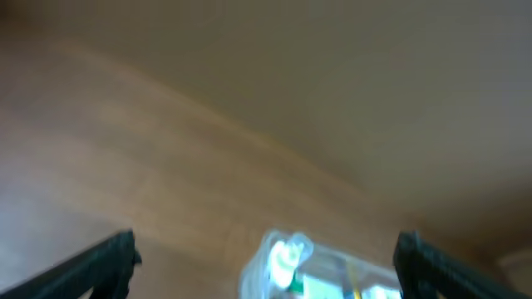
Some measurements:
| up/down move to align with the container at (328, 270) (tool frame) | down: 28.2 cm |
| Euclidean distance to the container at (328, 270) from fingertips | 37.4 cm |
